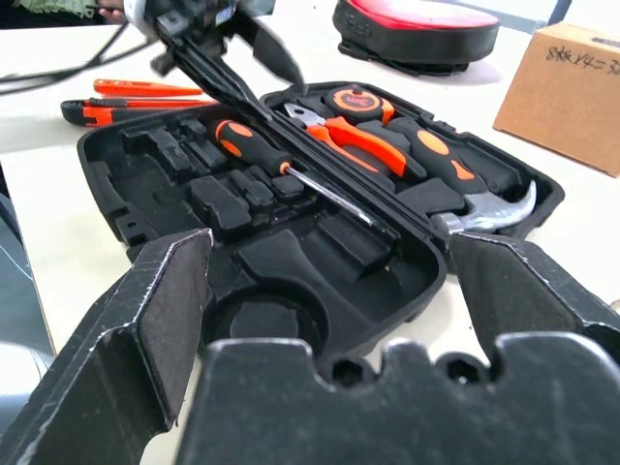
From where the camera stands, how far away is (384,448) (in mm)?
39

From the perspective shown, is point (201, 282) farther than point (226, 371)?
Yes

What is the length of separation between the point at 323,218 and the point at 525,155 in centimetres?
26.8

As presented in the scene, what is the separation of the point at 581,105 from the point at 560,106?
0.02 metres

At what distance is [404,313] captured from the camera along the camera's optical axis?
18.3 cm

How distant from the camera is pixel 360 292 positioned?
0.682 ft

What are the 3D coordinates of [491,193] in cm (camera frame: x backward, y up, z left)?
(-27.6, 2.7, -13.6)

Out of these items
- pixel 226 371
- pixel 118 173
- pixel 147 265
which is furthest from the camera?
pixel 118 173

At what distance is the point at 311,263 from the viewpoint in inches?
8.43

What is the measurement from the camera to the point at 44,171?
0.931 feet

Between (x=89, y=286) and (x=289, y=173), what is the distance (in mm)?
141

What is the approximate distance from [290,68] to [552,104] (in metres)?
0.27

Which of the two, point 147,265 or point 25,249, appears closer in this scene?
point 147,265

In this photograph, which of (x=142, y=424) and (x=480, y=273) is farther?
(x=480, y=273)

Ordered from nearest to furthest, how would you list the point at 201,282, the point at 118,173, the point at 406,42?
the point at 201,282, the point at 118,173, the point at 406,42

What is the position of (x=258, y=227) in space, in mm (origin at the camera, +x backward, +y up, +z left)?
(-234, 2, 28)

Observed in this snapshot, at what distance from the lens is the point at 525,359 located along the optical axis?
4.9 centimetres

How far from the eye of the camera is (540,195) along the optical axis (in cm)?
29.2

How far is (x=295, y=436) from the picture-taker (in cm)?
4.0

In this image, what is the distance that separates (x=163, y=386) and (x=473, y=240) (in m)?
0.07

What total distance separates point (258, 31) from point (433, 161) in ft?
0.52

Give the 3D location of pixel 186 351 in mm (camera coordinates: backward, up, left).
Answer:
(-77, -24, 24)

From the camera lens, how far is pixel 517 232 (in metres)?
0.25
